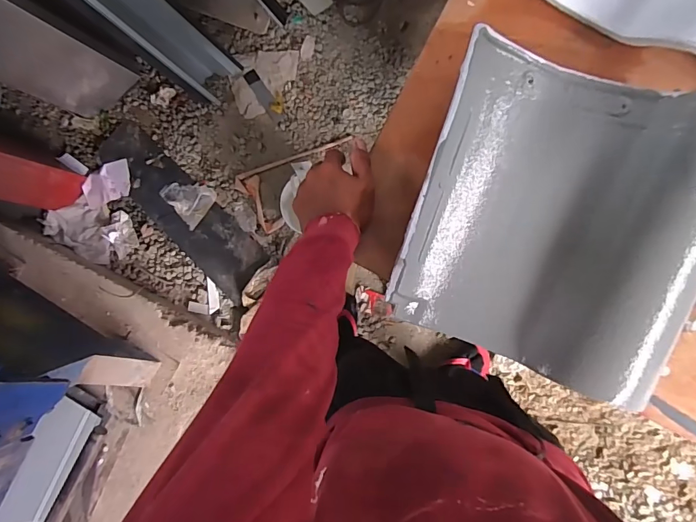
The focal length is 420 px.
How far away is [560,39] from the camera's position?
0.504 metres

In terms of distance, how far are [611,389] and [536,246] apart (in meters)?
0.172

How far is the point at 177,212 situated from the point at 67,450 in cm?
82.9

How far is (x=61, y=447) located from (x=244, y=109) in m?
1.210

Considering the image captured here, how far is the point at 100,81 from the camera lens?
4.896 feet

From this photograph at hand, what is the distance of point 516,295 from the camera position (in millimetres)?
516

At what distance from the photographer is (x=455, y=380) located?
4.211 feet

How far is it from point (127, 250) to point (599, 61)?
1.393m

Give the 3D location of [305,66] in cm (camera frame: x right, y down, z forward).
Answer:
(-14.2, -62.1, 133.6)

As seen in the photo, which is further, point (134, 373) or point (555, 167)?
point (134, 373)

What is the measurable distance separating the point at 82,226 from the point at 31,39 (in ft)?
2.087

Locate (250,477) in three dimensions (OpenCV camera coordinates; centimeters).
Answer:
(-5.3, 11.6, 22.1)

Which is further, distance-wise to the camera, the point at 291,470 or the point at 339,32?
the point at 339,32

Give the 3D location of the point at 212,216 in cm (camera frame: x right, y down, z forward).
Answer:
(-45.8, -15.1, 137.4)

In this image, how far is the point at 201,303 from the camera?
1376mm

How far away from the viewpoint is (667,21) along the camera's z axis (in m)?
0.461

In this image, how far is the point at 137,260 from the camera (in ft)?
4.611

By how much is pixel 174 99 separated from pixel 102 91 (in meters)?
0.370

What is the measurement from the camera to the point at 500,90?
462mm

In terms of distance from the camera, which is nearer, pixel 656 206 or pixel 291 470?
pixel 291 470

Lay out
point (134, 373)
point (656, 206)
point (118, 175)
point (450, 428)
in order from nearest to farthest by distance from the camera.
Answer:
point (450, 428) → point (656, 206) → point (134, 373) → point (118, 175)

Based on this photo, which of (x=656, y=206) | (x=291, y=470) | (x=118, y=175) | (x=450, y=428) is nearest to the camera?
(x=291, y=470)

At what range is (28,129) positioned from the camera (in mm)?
1438
